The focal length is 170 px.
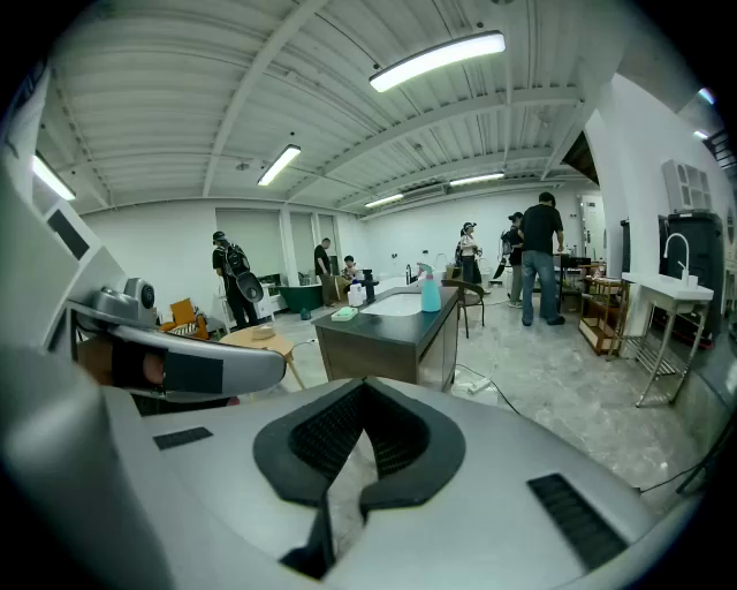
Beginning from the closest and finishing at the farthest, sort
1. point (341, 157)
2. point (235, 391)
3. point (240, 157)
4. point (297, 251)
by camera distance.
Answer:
point (235, 391) < point (240, 157) < point (341, 157) < point (297, 251)

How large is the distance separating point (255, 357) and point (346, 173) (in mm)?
4029

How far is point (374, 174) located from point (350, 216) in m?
2.061

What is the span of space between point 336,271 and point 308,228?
152.2 centimetres

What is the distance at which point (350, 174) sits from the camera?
3282 millimetres

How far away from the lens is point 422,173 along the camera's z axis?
11.032ft

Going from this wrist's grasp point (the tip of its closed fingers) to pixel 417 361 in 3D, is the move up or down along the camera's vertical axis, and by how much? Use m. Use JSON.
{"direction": "down", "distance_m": 0.147}

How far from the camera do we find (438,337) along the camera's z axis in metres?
0.664

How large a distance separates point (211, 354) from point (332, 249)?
5.351 m

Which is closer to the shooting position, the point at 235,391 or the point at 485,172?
the point at 235,391

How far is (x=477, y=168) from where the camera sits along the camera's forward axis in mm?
2958

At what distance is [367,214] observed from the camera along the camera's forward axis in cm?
539.9

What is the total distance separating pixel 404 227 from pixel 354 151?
3117 millimetres

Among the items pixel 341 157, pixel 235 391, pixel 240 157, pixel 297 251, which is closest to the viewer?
pixel 235 391

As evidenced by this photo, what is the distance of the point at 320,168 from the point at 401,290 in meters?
3.132

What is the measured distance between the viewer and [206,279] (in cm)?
263.3

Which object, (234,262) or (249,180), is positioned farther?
(249,180)

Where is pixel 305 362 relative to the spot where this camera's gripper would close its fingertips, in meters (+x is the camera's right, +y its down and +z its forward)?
(-0.647, 0.696, 1.609)

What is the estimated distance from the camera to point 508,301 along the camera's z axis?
268.1 cm

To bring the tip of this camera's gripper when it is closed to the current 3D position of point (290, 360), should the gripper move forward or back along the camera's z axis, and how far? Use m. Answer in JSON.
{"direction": "forward", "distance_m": 1.073}

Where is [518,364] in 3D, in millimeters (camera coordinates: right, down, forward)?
(1312, 630, 1157)

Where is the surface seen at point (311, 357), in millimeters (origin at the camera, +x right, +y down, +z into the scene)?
(-616, 727, 1803)

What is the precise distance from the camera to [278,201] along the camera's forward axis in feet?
11.612

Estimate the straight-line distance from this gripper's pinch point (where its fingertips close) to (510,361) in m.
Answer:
1.794

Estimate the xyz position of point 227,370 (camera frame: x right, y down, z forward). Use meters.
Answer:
(-0.078, 0.044, 0.077)

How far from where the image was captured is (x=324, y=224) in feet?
15.971

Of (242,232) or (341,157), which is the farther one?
(242,232)
